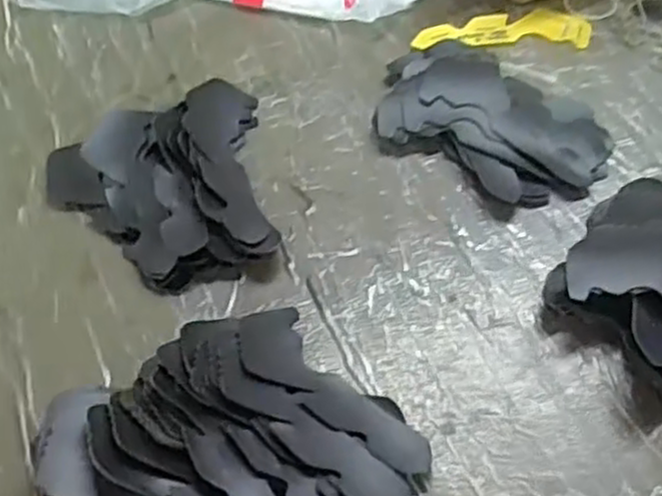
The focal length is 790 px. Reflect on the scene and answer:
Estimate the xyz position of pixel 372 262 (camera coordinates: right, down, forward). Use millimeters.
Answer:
(27, 10, 522)

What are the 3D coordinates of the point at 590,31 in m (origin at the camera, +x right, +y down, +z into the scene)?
(0.214, -0.180, 0.635)

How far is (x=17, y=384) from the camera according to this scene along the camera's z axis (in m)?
0.487

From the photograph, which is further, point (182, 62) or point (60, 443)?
point (182, 62)

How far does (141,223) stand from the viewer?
53.5 centimetres

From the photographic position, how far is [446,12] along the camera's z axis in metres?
0.663

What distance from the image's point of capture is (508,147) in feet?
1.827

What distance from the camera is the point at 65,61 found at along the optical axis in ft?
2.146

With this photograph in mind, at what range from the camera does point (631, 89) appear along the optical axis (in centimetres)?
59.7

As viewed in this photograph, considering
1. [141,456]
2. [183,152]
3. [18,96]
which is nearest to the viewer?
[141,456]

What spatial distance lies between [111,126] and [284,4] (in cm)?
19.4

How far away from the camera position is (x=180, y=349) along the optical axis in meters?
0.471

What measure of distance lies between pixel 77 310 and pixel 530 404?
28.5 centimetres

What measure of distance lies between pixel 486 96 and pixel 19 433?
0.374 metres

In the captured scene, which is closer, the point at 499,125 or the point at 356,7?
the point at 499,125

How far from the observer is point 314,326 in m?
0.495

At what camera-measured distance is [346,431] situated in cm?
43.7

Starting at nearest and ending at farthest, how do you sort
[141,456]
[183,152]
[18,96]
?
[141,456], [183,152], [18,96]

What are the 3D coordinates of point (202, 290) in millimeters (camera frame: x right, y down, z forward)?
(-81, 27, 518)

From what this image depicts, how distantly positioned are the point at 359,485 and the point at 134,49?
41.2cm

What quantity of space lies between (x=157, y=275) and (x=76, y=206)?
9.6cm

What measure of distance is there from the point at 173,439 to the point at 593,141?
34.6 cm

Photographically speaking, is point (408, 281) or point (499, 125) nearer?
point (408, 281)
